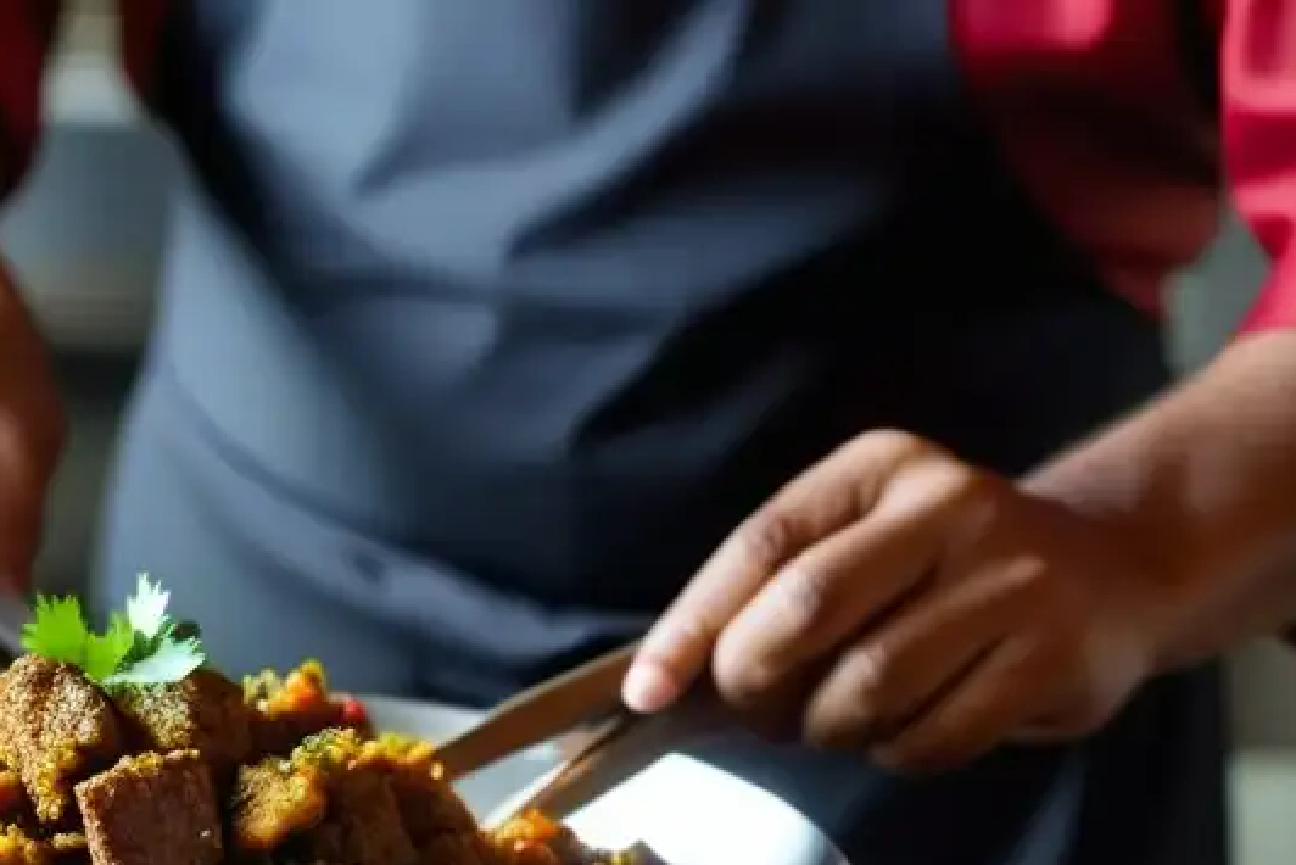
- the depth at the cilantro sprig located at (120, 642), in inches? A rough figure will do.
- 53 in.
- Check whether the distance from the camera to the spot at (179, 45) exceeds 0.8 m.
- Yes.
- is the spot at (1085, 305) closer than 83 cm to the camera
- No.
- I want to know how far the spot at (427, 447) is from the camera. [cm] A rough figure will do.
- 170 cm.
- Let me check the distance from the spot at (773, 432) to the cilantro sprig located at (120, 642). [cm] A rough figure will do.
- 37 cm.
